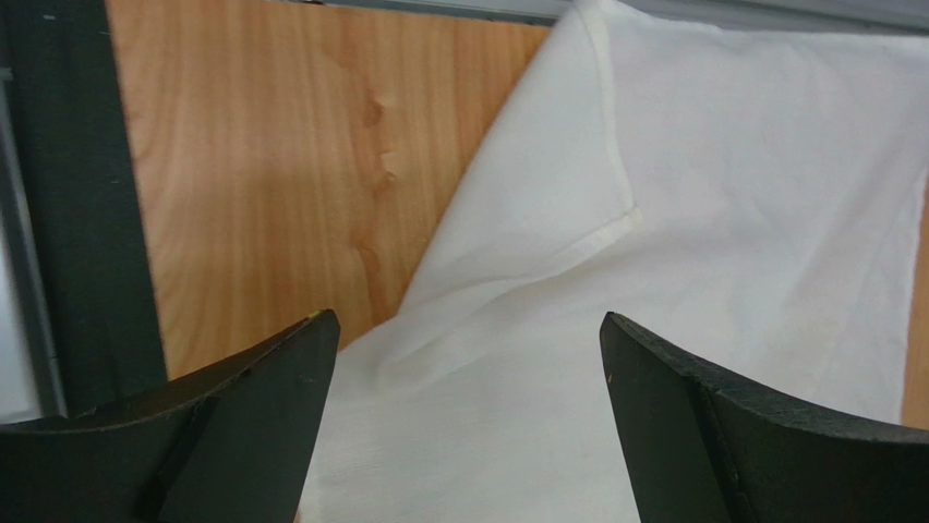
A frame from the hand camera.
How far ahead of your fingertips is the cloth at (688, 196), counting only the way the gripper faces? That'd be 124 millimeters.
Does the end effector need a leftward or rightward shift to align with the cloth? I'd say right.
